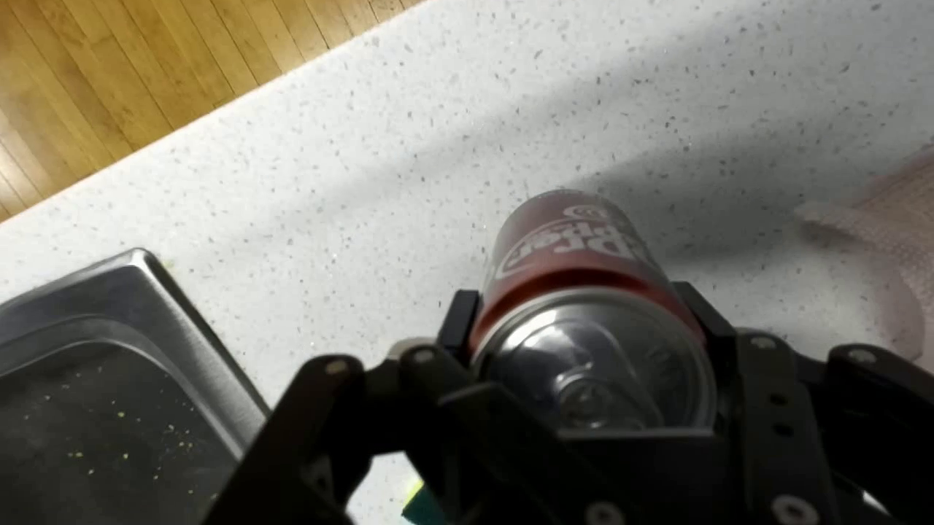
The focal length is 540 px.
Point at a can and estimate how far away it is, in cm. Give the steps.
Location: (588, 336)
Edges: (480, 309), (688, 309)
Size in the image = 688 - 480 = 208 px
True size ≈ 4.8 cm
Distance = focal length × true size / size in the image = 540 × 4.8 / 208 = 12.5 cm
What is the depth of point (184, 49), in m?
1.11
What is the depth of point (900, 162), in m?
0.23
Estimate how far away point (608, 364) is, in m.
0.12
